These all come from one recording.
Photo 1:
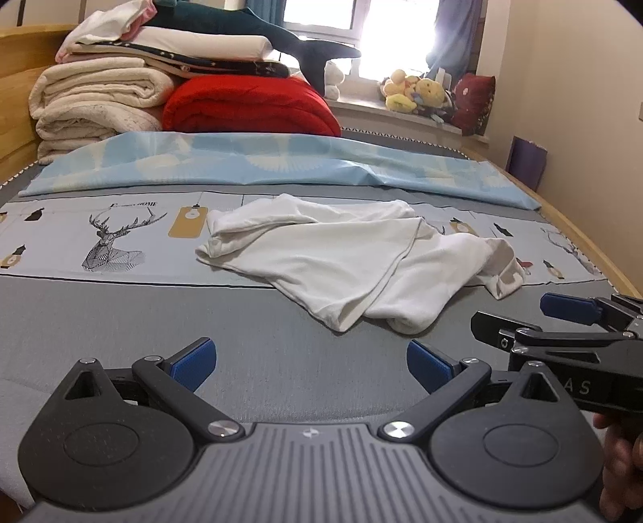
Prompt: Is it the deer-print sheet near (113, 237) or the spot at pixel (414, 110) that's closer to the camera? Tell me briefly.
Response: The deer-print sheet near (113, 237) sits closer.

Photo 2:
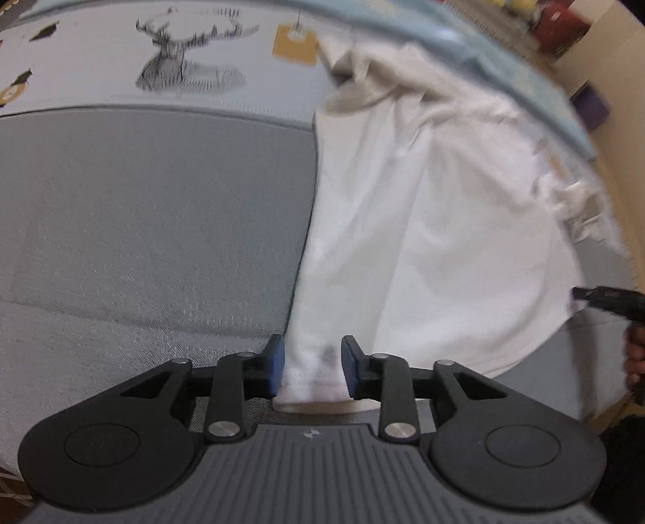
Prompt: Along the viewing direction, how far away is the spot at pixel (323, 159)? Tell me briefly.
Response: Its depth is about 26.8 cm.

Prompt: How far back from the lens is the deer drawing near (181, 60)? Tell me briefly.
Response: Somewhere near 27.0 cm.

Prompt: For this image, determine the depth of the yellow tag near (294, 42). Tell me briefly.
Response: About 34.3 cm.

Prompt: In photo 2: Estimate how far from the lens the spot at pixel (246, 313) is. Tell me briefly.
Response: The camera is 20.3 cm from the spot at pixel (246, 313).

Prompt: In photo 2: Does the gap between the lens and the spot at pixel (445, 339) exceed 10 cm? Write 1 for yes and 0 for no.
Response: 1

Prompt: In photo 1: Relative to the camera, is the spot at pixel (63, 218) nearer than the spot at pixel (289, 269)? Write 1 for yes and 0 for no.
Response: 0

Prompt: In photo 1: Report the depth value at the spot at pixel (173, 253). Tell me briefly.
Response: Looks like 46.3 cm.

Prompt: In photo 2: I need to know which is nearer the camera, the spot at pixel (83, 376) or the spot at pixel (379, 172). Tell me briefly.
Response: That would be the spot at pixel (83, 376).

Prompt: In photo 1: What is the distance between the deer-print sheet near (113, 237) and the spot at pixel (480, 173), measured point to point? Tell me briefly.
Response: Roughly 124.5 cm in a straight line.

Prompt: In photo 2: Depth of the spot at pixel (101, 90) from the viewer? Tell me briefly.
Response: The depth is 22.5 cm.

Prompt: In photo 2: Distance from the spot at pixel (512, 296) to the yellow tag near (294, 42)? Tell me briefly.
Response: Approximately 43.7 cm.

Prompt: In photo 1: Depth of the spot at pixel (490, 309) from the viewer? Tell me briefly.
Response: The spot at pixel (490, 309) sits about 44.5 cm away.

